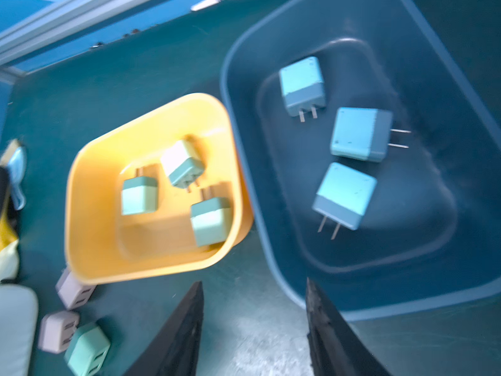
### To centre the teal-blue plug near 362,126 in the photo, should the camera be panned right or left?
right

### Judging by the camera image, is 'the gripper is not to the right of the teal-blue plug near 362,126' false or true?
true

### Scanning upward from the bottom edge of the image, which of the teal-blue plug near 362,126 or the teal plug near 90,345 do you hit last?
the teal-blue plug

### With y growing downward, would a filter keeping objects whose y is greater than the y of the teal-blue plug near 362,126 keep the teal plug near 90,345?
yes

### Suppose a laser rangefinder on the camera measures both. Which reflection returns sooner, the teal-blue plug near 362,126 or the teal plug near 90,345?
the teal-blue plug

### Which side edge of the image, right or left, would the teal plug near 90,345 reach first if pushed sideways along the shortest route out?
left

